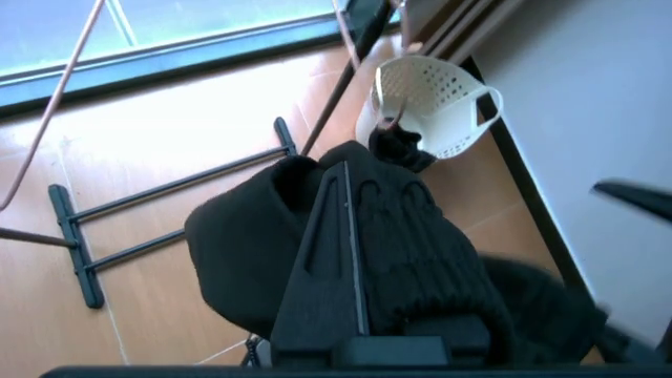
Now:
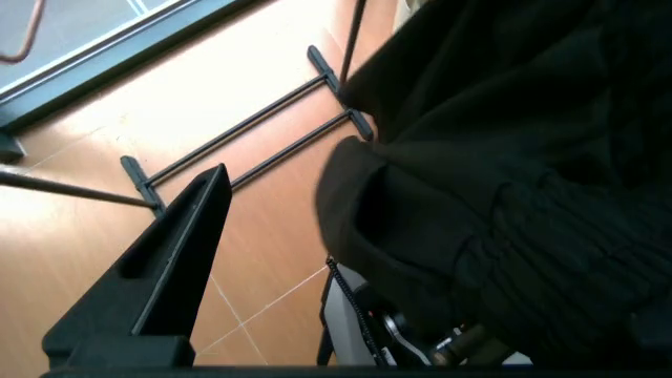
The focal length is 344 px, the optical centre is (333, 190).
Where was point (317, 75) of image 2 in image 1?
[279, 145]
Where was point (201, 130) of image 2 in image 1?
[149, 174]
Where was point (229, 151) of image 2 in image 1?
[172, 202]
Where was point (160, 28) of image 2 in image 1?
[134, 66]
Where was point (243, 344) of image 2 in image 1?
out of view
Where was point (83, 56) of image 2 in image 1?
[42, 72]
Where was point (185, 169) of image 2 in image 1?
[120, 211]
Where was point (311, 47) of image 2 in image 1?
[279, 119]
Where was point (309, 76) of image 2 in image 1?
[271, 144]
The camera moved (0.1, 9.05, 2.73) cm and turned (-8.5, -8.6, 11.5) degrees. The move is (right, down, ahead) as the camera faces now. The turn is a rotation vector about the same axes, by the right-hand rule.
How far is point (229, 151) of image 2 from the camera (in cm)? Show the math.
Match in image 1: (172, 202)
Lens distortion: small
Without the rotation = (172, 202) rotated by (8.5, 8.6, -11.5) degrees = (231, 177)
Shift in y = 177 − 151 = 26 px
Pixels from centre = 177 − 190 = -13 px
Depth = (focal length × move down − pixels from centre × move ahead) ÷ shift = (344 × 9.05 − (-13) × 2.73) ÷ 26 = (3113.2 − (-35.49)) ÷ 26 = 3148.69 ÷ 26 = 121.1 cm
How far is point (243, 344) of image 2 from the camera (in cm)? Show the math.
Match in image 1: out of view, so can't triangulate
Depth ≈ 113.2 cm
